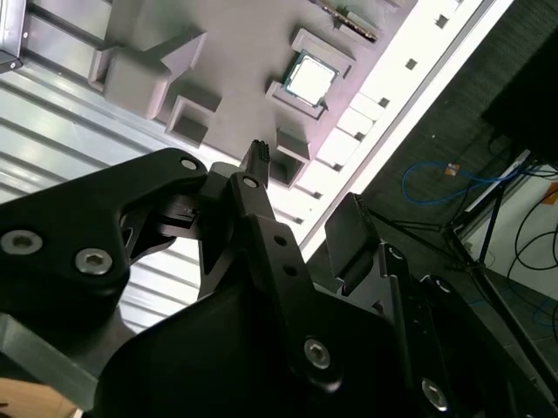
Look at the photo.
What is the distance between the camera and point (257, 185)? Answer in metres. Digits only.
0.117
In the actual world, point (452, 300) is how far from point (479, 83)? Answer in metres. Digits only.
1.277
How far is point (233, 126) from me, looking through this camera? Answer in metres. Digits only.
0.338
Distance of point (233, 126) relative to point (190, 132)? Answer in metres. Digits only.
0.044
